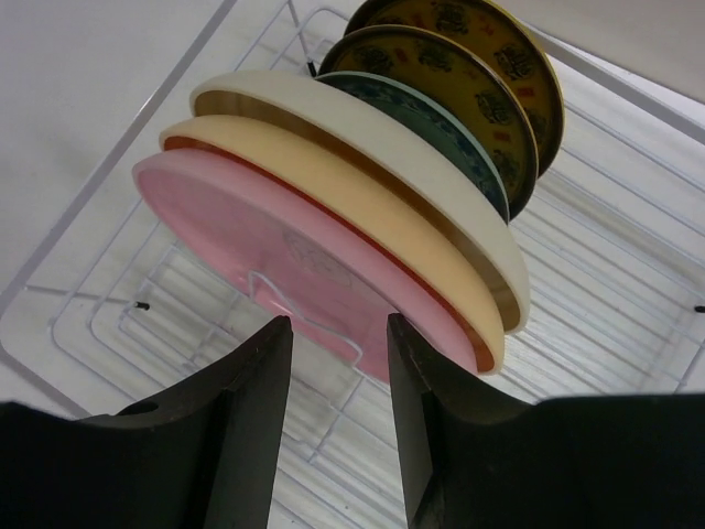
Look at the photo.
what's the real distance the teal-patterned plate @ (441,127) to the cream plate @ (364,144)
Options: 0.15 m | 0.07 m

0.07 m

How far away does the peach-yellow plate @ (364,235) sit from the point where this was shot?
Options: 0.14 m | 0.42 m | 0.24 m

0.14 m

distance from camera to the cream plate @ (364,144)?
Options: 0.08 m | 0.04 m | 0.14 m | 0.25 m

0.14 m

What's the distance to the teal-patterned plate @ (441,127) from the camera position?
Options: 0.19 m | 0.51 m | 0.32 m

0.19 m

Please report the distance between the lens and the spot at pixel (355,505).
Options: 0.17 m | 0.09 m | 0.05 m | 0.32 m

0.32 m

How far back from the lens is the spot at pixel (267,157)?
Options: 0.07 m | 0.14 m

0.14 m

